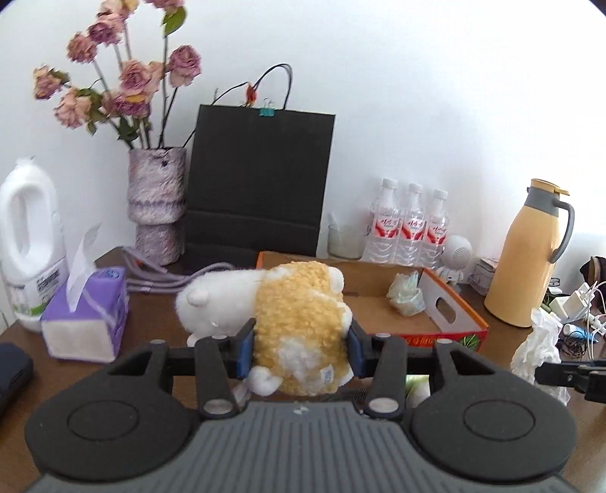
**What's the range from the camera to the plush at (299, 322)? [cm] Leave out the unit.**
13.0

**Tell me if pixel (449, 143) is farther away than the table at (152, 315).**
Yes.

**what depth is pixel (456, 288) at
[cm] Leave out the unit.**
61.4

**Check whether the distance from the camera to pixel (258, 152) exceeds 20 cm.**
Yes.

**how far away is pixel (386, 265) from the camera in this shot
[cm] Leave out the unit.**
52.4

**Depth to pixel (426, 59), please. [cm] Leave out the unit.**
49.1

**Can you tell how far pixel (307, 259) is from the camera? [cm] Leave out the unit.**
50.9

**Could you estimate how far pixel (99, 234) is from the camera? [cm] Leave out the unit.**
59.8

